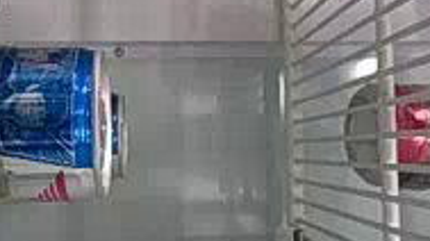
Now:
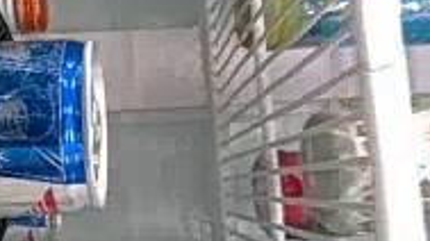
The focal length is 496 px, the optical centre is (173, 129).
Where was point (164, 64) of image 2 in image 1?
out of view
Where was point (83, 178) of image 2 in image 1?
moved
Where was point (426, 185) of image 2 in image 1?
out of view
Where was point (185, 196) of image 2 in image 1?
[247, 141]
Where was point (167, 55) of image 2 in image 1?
out of view
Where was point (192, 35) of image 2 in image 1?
out of view
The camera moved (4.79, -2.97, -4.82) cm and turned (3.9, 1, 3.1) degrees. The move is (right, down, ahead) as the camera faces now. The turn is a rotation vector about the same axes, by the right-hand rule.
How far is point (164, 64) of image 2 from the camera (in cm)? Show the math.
In image 1: out of view, so can't triangulate
Depth ≈ 50.2 cm
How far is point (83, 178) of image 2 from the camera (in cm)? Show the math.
In image 1: it moved, so can't triangulate
Depth ≈ 14.1 cm
